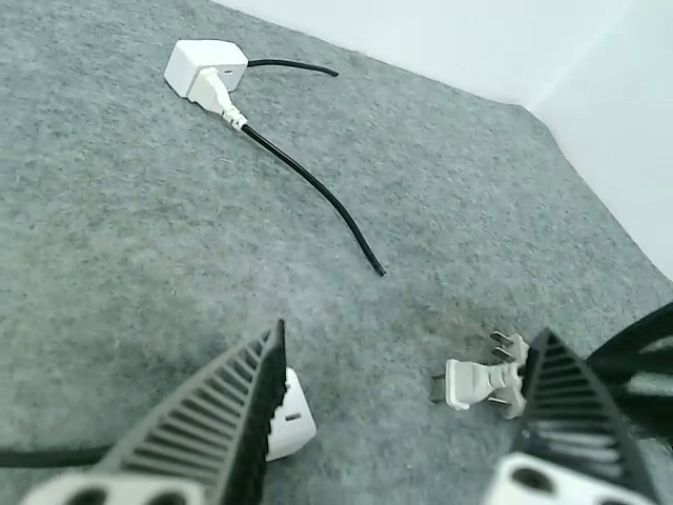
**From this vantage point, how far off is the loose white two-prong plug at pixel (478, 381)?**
24.7 cm

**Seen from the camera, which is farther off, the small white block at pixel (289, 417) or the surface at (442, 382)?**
the surface at (442, 382)

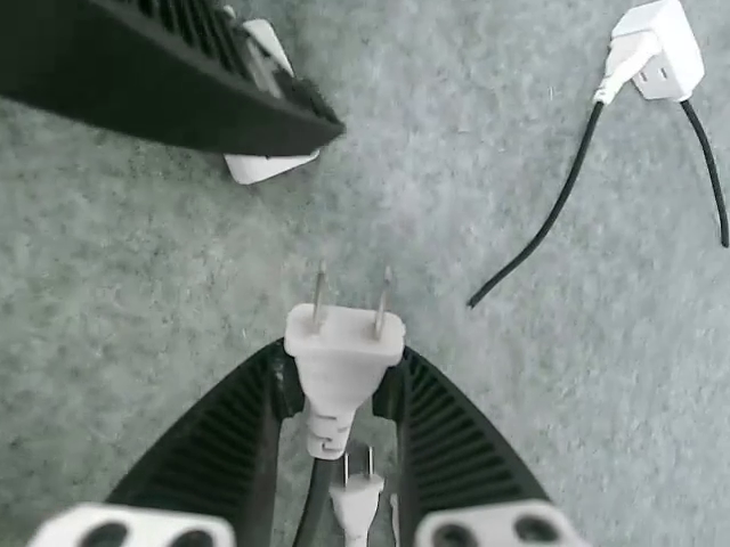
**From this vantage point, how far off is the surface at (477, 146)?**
24.8 cm

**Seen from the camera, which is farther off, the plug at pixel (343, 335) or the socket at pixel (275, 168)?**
the socket

